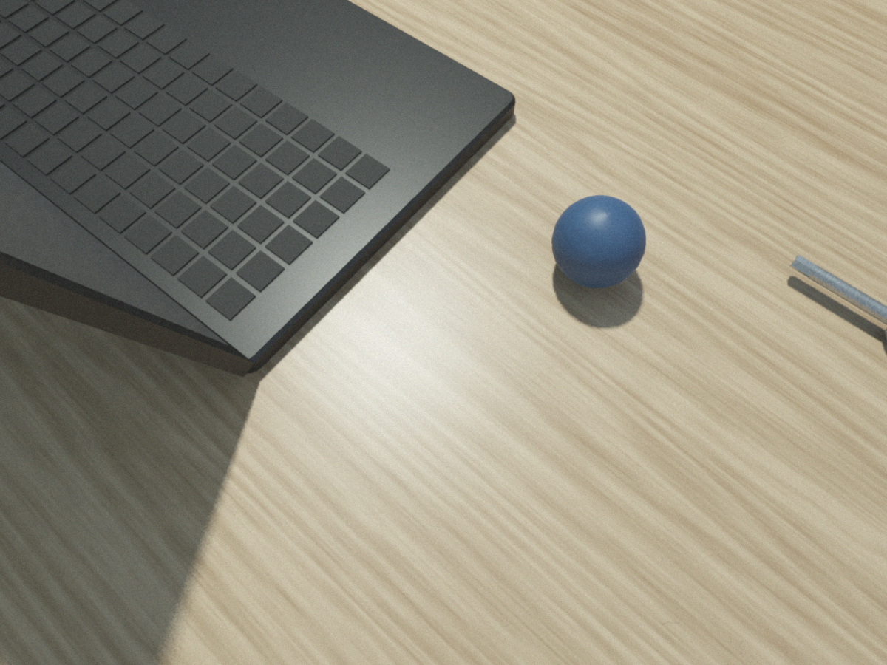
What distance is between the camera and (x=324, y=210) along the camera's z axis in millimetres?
337

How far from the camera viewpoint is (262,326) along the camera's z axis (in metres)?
0.309

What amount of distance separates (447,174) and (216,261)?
0.404 feet

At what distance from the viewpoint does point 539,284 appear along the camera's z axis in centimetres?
33.3

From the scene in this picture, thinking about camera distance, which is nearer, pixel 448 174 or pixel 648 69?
pixel 448 174

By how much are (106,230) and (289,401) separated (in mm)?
127

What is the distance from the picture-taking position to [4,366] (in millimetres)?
312

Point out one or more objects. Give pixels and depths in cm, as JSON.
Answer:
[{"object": "ball", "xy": [599, 241], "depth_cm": 29.8}]

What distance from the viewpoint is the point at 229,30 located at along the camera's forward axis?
39.5cm

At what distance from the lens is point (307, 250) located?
1.073 feet

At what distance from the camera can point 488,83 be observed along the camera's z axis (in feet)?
1.238

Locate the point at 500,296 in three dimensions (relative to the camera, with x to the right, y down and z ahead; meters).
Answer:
(0.028, -0.017, 0.330)

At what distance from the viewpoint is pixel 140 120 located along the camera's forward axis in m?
0.362

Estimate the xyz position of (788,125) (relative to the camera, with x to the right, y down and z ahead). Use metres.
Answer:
(0.191, -0.115, 0.380)

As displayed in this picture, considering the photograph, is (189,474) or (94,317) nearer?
(94,317)

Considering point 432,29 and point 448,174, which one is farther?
point 432,29

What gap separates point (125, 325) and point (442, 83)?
0.230m

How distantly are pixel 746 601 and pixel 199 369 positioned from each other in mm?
250
